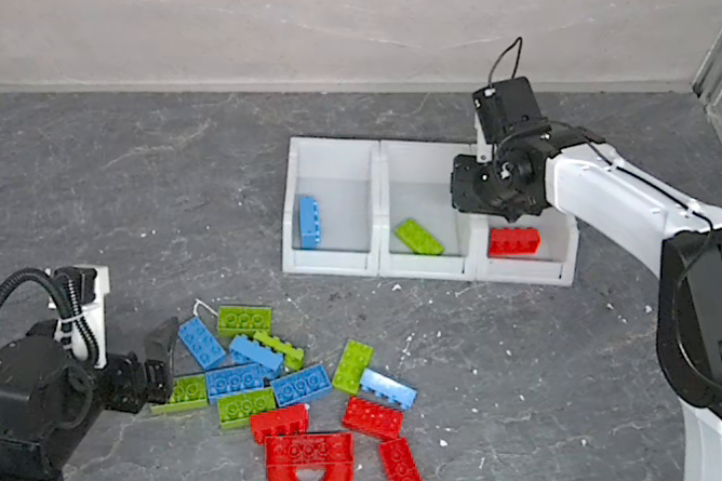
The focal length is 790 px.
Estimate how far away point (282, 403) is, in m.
0.891
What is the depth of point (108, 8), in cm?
115.8
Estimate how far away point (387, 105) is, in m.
1.218
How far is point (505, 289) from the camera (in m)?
1.005
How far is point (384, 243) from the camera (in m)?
0.983
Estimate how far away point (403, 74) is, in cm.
125.0
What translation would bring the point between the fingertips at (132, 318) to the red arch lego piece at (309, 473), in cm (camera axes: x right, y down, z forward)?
18.6, 17.9, 3.9
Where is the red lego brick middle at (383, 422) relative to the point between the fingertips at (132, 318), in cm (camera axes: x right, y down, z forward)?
26.9, 12.6, 5.2
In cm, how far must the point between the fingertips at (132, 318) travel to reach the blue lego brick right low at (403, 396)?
31.5
